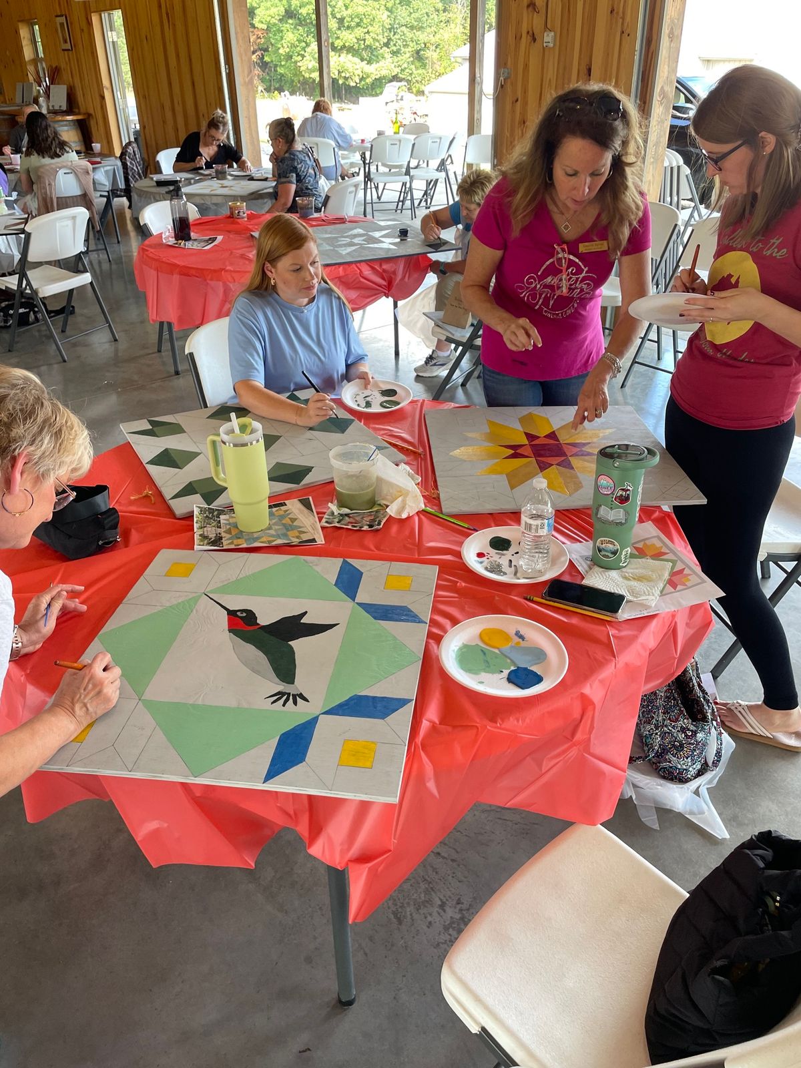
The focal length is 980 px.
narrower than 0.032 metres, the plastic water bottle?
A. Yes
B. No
B
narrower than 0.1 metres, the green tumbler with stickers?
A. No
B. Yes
B
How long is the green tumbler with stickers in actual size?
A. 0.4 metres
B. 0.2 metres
B
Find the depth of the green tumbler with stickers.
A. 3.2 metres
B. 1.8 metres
B
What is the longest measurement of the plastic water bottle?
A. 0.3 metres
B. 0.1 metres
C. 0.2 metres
C
